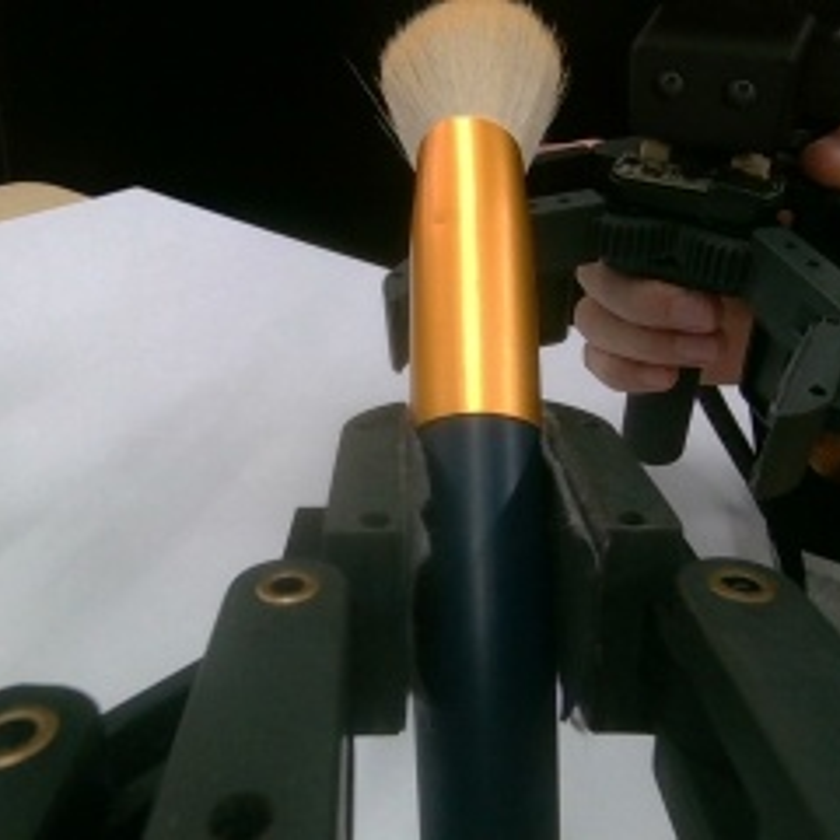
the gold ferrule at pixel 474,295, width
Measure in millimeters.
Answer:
15 mm.
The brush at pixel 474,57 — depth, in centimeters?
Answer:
9.9 cm.
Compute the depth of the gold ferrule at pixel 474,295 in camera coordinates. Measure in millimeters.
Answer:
88 mm.
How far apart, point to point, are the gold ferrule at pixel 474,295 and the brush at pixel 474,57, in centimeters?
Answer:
3.5 cm.
